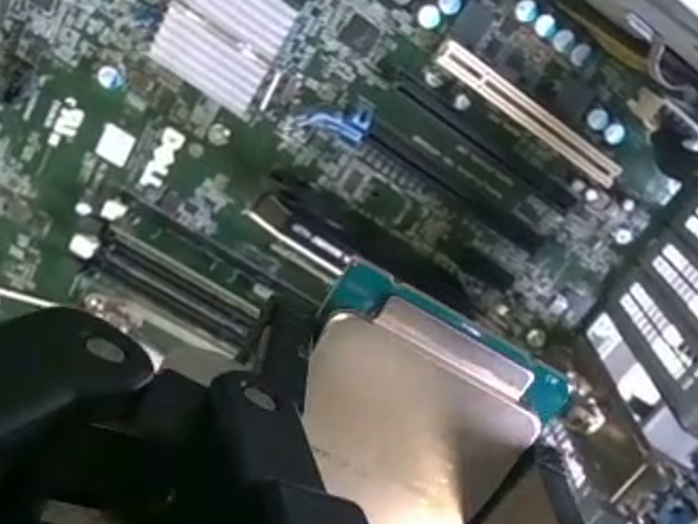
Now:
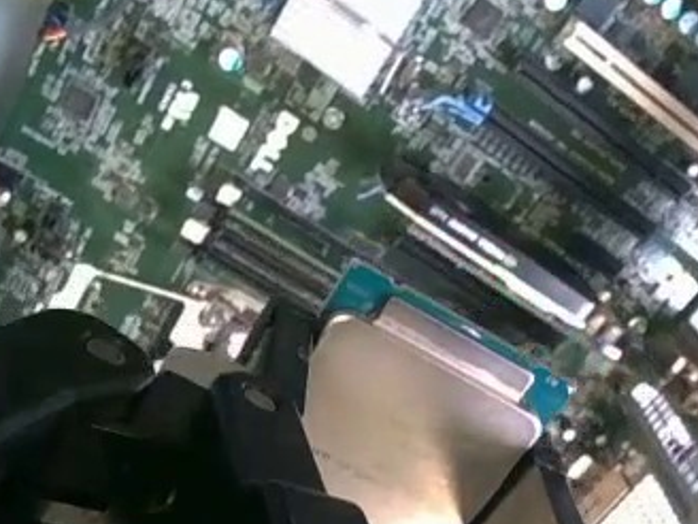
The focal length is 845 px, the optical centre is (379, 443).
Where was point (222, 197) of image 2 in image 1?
[106, 212]
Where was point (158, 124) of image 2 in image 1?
[45, 140]
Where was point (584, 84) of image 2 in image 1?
[461, 101]
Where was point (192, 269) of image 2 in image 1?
[88, 283]
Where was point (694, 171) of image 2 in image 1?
[579, 187]
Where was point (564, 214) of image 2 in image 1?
[455, 228]
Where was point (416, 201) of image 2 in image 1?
[278, 218]
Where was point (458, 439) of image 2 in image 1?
moved
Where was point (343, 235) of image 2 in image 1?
[237, 249]
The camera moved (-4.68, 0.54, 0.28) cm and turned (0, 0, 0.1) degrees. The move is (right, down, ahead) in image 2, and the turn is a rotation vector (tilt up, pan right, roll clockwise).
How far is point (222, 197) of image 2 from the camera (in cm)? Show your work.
In image 1: (106, 212)
Lens distortion: small
With the camera's turn undone = (106, 212) rotated by (0, 0, -0.1) degrees = (106, 212)
Disparity in x = 106 - 222 = -116 px
Pixels from centre = 106 - 379 = -273 px
Depth = (focal length · move right - pixels from centre · move ahead) / disparity = (845 · (-4.68) - (-273) · 0.28) / (-116) = (-3954.6 - (-76.44)) / (-116) = -3878.16 / (-116) = 33.4 cm
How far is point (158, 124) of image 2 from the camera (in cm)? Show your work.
In image 1: (45, 140)
Lens distortion: small
With the camera's turn undone = (45, 140) rotated by (0, 0, -0.1) degrees = (44, 141)
Disparity in x = 44 - 158 = -114 px
Pixels from centre = 44 - 379 = -335 px
Depth = (focal length · move right - pixels from centre · move ahead) / disparity = (845 · (-4.68) - (-335) · 0.28) / (-114) = (-3954.6 - (-93.8)) / (-114) = -3860.8 / (-114) = 33.9 cm
